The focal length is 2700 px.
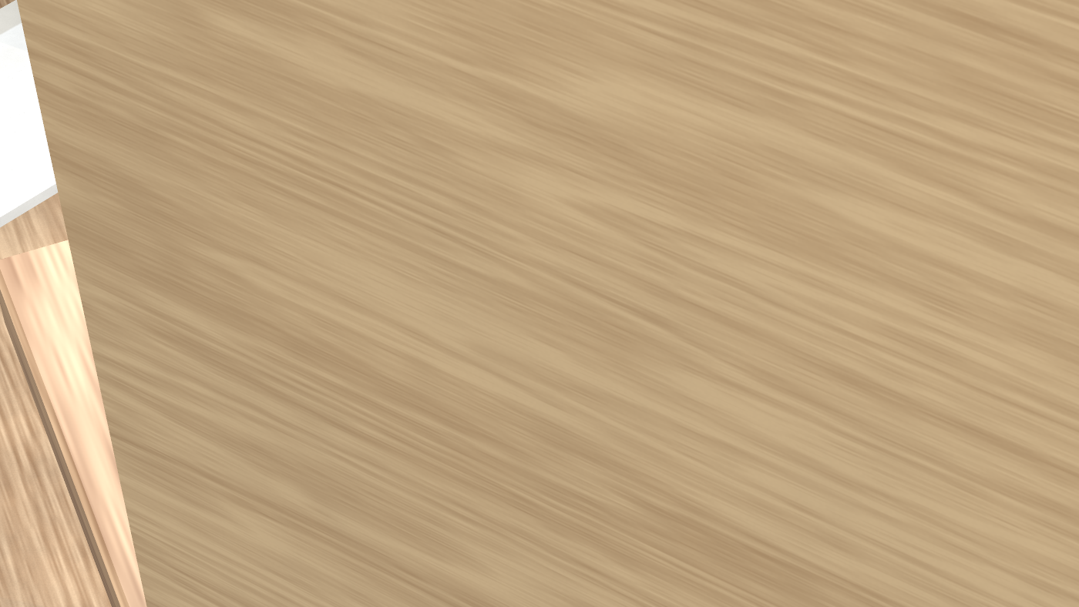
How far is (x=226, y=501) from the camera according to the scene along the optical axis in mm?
627

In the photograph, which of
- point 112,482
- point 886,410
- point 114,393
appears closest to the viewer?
point 886,410

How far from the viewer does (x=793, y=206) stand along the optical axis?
0.45 metres

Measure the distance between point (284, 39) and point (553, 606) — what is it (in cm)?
14.3

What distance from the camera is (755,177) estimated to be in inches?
17.89

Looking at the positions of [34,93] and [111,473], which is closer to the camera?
[111,473]

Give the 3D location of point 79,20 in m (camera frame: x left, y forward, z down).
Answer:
(0.092, 0.539, -0.057)

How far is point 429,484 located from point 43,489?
1.08m

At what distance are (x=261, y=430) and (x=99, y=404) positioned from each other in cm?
19.1

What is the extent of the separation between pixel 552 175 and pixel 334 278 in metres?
0.08

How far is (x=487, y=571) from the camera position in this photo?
0.58 metres

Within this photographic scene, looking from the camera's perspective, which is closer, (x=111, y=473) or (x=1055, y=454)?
(x=1055, y=454)

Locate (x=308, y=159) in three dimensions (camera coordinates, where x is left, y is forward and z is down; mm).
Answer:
(45, 524, -28)

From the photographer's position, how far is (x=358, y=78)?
49.9cm

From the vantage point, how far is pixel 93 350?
61.8 cm

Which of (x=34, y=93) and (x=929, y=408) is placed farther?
(x=34, y=93)

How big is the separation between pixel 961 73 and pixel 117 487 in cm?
39.7

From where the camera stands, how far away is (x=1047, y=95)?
406mm

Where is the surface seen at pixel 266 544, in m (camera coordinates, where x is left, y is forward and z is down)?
(0.064, 0.629, 0.056)

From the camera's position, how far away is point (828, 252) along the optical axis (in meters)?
0.46

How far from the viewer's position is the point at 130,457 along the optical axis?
2.100 ft

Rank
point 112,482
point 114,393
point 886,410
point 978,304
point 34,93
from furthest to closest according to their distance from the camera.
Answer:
point 34,93 → point 112,482 → point 114,393 → point 886,410 → point 978,304

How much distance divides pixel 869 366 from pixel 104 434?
1.158ft
